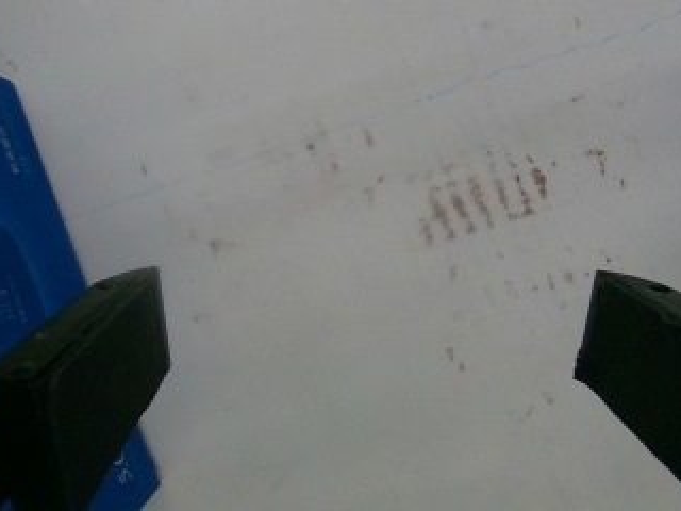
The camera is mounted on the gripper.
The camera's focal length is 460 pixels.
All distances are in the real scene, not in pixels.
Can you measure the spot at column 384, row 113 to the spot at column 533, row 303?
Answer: 5.2 inches.
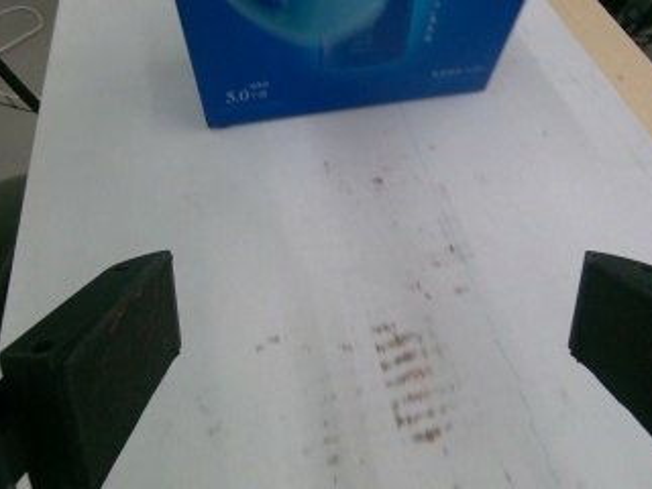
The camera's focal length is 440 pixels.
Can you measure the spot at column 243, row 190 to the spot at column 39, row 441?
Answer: 10.9 inches.
